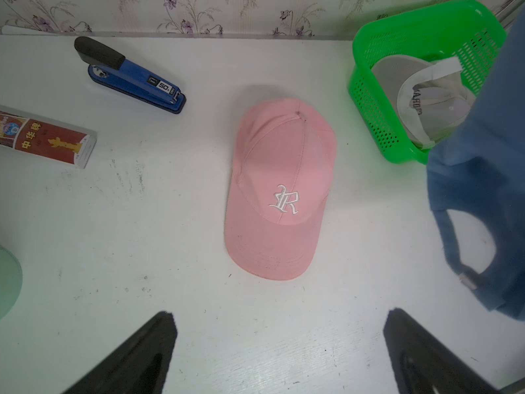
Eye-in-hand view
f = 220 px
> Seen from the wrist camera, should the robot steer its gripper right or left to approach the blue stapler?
Left.
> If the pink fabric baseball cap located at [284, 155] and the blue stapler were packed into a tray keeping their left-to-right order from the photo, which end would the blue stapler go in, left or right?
Left.
